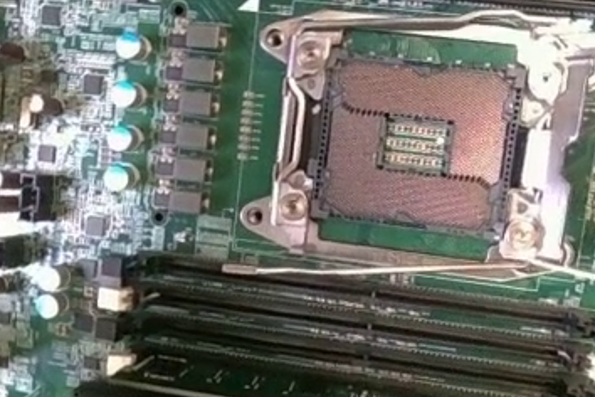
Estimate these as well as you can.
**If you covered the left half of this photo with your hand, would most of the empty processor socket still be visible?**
Yes.

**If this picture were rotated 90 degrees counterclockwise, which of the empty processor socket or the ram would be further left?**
The empty processor socket.

